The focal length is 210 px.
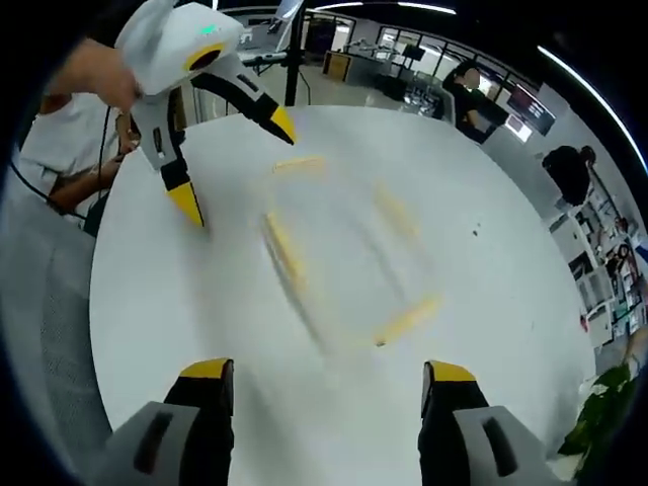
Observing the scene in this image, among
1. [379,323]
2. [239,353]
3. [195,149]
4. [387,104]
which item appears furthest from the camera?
[387,104]

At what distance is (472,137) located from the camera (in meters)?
1.158

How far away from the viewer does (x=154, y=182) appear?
0.828 feet

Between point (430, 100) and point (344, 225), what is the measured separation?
472.2 centimetres

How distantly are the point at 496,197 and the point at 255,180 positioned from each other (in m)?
0.573

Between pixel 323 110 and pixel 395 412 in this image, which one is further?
pixel 323 110

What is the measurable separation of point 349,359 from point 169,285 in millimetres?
199

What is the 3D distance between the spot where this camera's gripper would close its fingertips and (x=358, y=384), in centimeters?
7.2

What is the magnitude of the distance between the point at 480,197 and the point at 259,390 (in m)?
0.539

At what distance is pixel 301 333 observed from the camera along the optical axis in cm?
18.5

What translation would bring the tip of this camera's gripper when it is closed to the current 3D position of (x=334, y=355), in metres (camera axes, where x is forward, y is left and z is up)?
(0.052, 0.003, -0.031)

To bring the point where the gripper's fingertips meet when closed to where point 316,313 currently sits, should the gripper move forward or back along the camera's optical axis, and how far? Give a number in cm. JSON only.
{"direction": "forward", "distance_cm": 7.0}

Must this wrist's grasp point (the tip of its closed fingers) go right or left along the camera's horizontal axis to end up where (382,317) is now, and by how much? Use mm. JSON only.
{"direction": "right", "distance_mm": 46}

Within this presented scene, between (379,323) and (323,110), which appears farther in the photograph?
(323,110)

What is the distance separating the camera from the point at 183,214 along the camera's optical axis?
0.756ft

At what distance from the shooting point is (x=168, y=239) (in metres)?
0.208

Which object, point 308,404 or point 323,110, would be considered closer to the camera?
point 308,404

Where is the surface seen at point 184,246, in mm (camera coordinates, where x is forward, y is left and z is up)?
(208, 162, 16)

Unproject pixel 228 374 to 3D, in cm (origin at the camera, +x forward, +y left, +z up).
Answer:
(8.4, 4.6, -5.4)

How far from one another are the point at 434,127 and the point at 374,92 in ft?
13.312

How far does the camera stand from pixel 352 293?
21.4 centimetres

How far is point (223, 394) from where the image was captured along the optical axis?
0.069 meters

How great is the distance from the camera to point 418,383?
0.173 meters

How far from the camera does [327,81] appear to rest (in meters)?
3.241

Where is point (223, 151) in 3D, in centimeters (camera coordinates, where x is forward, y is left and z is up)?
(30.9, 17.9, 19.1)

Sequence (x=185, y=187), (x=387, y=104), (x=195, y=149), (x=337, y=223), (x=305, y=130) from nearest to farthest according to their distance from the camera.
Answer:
(x=185, y=187)
(x=337, y=223)
(x=195, y=149)
(x=305, y=130)
(x=387, y=104)

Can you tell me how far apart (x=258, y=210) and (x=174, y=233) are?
11.3cm
